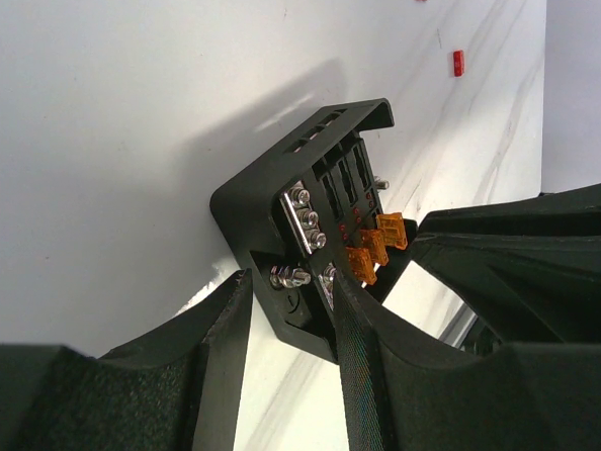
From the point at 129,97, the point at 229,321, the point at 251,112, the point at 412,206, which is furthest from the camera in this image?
the point at 412,206

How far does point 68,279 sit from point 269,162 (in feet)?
0.259

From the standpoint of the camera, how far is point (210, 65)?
5.54 inches

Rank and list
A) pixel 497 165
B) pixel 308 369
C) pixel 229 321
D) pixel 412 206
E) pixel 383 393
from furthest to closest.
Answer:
pixel 497 165, pixel 412 206, pixel 308 369, pixel 229 321, pixel 383 393

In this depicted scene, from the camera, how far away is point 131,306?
12.7 cm

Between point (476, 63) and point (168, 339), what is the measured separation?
0.353 m

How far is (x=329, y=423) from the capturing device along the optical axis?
224 millimetres

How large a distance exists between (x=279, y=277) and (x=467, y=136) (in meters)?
0.264

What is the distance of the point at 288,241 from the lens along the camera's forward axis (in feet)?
0.479

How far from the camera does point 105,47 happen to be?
0.113m

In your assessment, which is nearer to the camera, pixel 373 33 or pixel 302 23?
pixel 302 23

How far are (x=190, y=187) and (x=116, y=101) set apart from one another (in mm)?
36

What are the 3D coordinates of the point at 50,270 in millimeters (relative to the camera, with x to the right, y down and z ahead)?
(-70, 13, 108)

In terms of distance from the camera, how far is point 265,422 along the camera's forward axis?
7.21 inches

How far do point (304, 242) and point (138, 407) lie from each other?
102 mm

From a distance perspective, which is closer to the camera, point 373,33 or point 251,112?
point 251,112

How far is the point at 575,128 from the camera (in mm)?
570

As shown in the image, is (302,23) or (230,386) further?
(302,23)

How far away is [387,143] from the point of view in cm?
23.9

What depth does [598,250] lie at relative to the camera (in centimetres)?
12.8

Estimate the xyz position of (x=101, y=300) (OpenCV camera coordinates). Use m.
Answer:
(-0.061, 0.023, 0.120)

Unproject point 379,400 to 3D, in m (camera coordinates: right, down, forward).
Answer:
(0.013, 0.030, 0.067)

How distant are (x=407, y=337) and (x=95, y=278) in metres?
0.091
